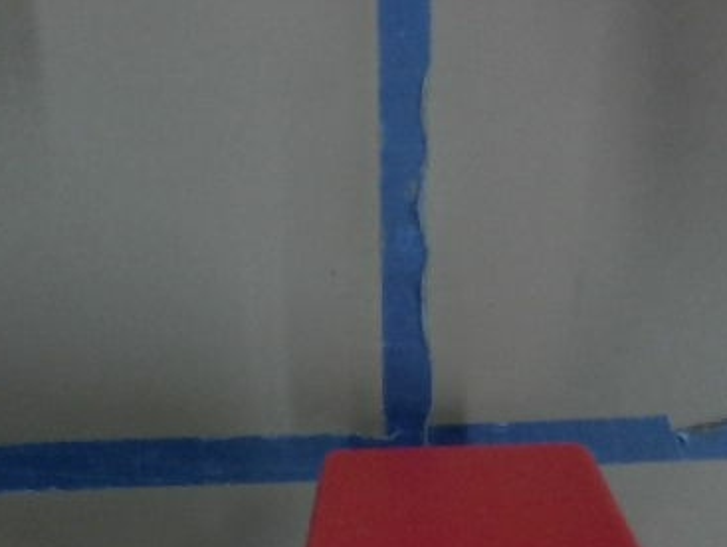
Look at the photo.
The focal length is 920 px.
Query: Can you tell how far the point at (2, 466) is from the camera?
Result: 18.1 cm from the camera.
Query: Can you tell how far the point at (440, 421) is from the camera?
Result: 18.4 cm from the camera.
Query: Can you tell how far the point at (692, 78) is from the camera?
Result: 18.0 cm from the camera.
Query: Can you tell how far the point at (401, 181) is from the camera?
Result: 17.9 cm from the camera.
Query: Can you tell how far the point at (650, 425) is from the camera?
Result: 18.7 cm from the camera.
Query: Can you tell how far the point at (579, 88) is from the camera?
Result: 17.9 cm from the camera.
